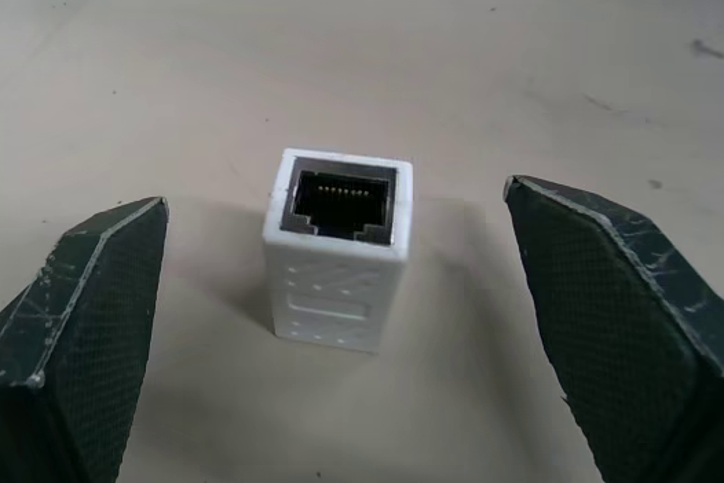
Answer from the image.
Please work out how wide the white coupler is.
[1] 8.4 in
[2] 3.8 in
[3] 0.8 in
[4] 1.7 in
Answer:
3
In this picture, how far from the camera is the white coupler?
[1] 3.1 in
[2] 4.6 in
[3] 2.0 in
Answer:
1
